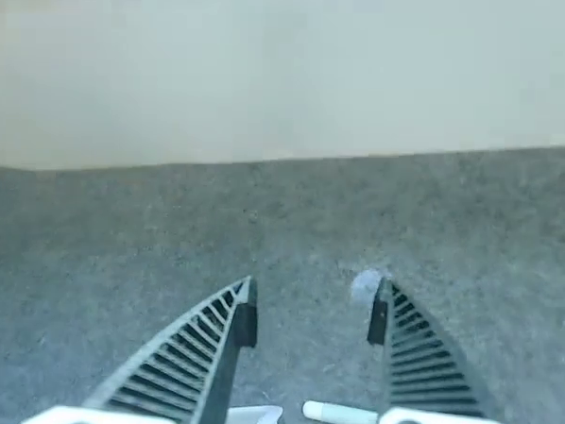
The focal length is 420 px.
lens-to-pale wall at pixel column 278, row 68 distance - 37 cm
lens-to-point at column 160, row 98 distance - 43 cm
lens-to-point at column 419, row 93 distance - 36 cm
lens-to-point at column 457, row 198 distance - 38 cm
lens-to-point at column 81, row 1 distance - 35 cm
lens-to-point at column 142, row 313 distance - 39 cm
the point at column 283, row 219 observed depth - 42 cm
